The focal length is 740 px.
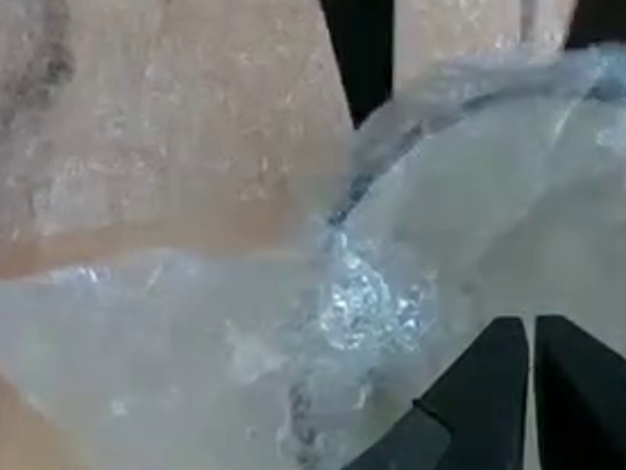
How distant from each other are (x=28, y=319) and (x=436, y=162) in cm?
14.1

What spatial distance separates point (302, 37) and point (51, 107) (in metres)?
0.08

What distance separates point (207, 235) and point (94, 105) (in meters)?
0.05

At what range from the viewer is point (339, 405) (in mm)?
128

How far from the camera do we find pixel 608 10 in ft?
0.46

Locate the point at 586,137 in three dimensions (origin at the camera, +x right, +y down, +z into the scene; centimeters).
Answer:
(4.9, -1.8, 12.5)

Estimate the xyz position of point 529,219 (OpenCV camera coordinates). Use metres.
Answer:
(0.039, -0.003, 0.127)

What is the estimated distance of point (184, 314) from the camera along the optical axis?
0.722ft

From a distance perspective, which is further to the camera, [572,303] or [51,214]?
[51,214]

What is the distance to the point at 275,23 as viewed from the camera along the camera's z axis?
0.785ft

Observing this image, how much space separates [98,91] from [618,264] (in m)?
0.17

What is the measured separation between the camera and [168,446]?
21.3 centimetres

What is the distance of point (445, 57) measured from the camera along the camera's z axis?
23.3cm

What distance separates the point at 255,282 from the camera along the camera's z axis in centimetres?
22.0

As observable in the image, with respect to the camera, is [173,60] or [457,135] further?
[173,60]

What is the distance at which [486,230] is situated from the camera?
128 mm

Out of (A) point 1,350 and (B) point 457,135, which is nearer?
(B) point 457,135

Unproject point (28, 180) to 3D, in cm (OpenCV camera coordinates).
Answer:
(-8.0, -1.6, 23.2)

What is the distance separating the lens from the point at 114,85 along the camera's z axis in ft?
0.78

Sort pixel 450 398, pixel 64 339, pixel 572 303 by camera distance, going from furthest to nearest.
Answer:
pixel 64 339 → pixel 572 303 → pixel 450 398

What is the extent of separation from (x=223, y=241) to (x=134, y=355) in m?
0.04

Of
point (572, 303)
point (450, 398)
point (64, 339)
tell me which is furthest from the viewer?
point (64, 339)

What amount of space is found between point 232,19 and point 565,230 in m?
0.15
